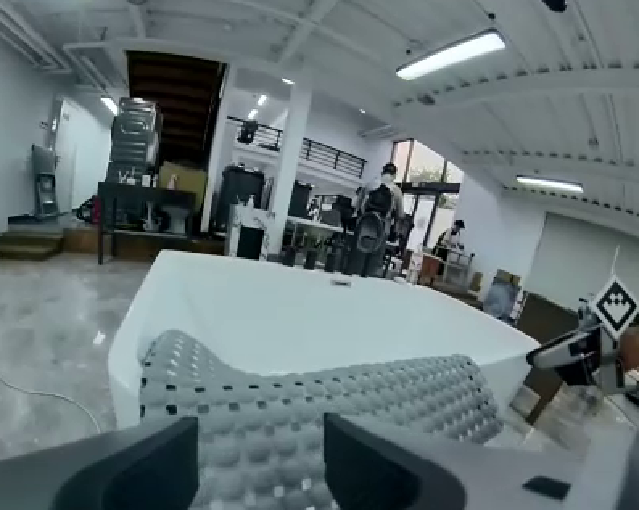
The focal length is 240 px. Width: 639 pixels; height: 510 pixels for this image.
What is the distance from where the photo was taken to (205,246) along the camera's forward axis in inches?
114.18

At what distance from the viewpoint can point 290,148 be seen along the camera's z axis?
3.22 meters

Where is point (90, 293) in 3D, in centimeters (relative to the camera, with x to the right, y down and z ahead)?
(-171.3, 22.5, 133.2)

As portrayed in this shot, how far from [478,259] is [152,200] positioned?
22.528 feet

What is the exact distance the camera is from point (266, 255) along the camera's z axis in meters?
2.86

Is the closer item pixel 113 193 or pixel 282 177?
pixel 113 193

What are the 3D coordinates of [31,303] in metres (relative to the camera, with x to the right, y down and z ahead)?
(-1.900, 0.225, 0.914)

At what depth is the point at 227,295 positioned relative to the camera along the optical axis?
2.653ft

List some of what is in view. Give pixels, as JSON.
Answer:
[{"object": "mat", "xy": [305, 415]}]

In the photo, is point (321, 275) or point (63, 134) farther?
point (63, 134)

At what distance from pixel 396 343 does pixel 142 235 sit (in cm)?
263.8

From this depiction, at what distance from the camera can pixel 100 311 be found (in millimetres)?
1164

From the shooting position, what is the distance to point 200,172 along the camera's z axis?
2.87 metres

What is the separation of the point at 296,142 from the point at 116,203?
95.17 inches

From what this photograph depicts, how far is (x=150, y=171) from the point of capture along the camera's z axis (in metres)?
2.68

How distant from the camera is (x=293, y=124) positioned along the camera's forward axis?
125.74 inches

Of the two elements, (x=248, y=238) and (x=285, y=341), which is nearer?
(x=285, y=341)

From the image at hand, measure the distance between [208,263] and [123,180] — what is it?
2.50 meters
